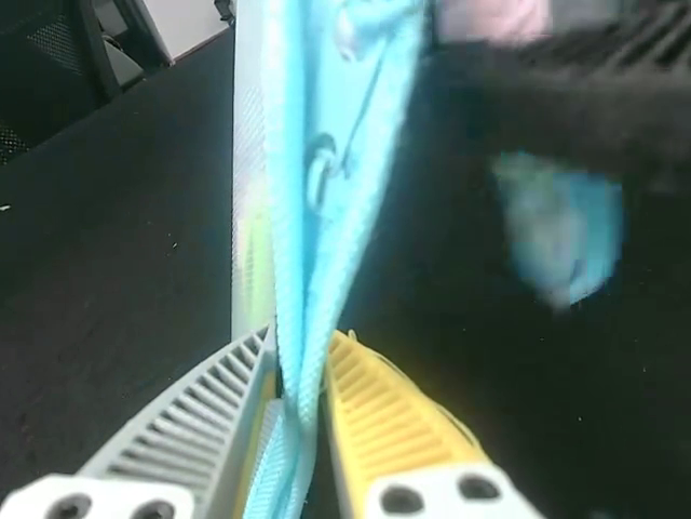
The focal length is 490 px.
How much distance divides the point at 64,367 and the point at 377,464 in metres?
0.263

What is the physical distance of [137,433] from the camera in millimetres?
88

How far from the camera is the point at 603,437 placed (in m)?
0.213

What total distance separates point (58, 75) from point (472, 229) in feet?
1.481

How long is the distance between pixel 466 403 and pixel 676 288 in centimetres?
11.7

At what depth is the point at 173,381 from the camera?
0.268 meters

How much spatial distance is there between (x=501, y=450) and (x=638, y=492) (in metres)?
0.055

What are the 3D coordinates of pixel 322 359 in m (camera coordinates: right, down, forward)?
(-0.002, 0.024, 0.109)

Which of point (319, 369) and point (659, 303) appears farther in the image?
point (659, 303)

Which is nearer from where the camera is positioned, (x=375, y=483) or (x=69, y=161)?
(x=375, y=483)

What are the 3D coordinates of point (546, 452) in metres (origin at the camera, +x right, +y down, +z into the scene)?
(0.093, 0.086, 0.214)

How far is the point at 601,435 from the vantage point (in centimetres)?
21.3

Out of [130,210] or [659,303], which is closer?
[659,303]

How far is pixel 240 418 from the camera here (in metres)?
0.095

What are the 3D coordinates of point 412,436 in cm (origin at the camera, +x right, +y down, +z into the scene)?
(1.4, 3.2, 8.7)

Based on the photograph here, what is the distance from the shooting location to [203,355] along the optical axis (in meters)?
0.272

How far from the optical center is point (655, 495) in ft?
0.651

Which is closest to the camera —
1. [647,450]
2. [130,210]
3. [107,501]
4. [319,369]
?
[107,501]

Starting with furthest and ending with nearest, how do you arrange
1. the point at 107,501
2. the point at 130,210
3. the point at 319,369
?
the point at 130,210 → the point at 319,369 → the point at 107,501

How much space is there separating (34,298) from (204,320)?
124 mm

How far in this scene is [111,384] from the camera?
0.900 feet

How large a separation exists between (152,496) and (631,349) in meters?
0.228

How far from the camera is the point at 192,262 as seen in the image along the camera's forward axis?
30.7cm
